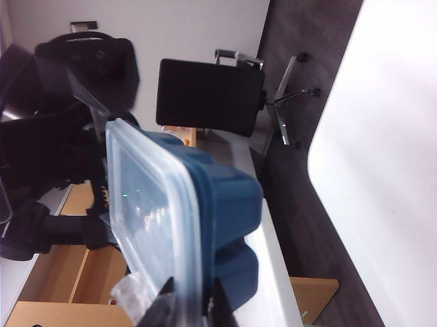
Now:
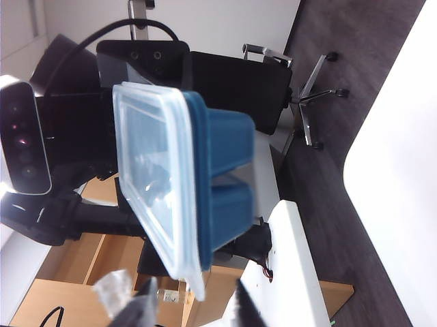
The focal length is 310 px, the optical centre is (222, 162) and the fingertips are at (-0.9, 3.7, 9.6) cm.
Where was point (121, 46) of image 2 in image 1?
[60, 48]
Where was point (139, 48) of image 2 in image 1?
[80, 49]
